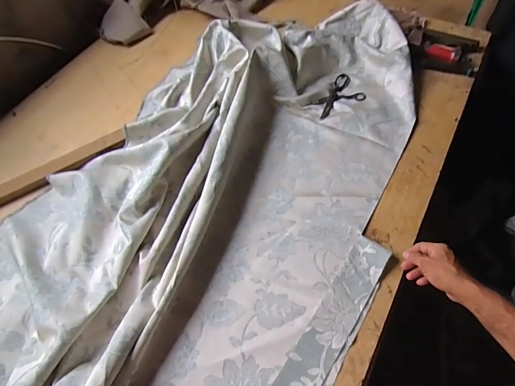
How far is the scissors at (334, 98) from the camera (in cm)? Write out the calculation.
Edge pixels: (310, 104), (344, 73)
True size parallel to the image plane ≈ 13.5 cm
Size in the image = √((344 − 310)² + (104 − 73)²) = 46 px
Focal length ≈ 320 px
Depth = focal length × true size ÷ size in the image = 320 × 13.5 ÷ 46 = 93.9 cm
